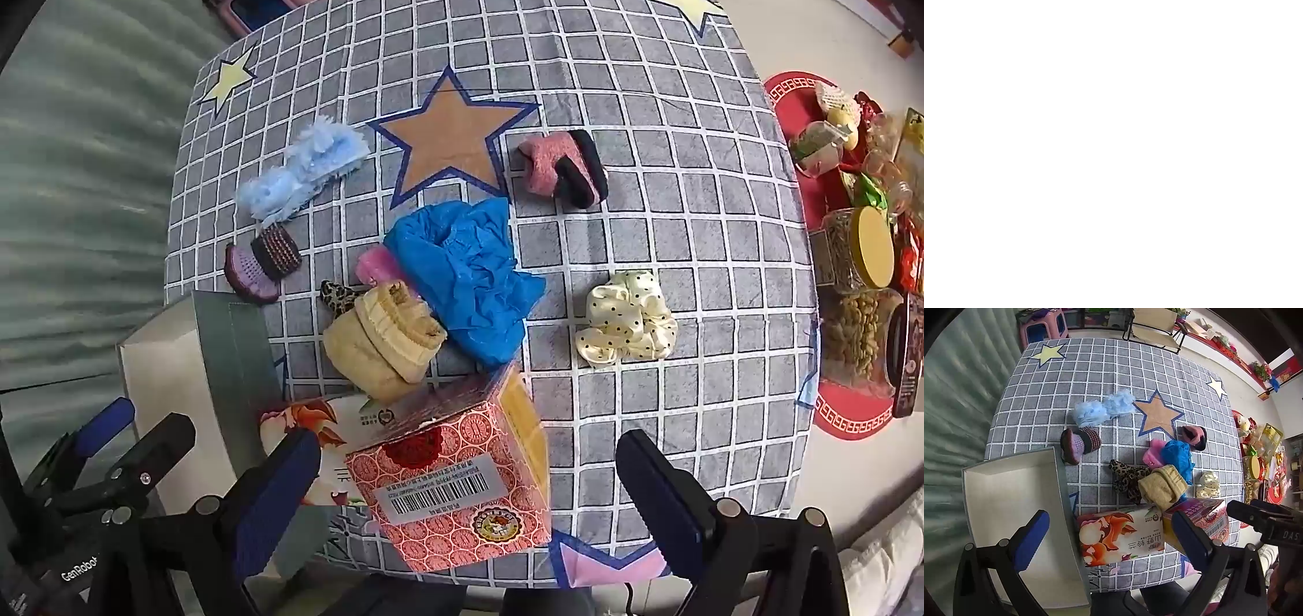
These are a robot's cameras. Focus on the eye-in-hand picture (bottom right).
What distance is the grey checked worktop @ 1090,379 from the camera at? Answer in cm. 32.6
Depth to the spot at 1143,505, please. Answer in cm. 27.5
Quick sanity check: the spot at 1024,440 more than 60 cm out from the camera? No
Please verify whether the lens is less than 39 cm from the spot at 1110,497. Yes
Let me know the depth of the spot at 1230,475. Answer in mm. 352
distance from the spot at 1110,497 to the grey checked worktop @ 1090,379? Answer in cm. 30.0
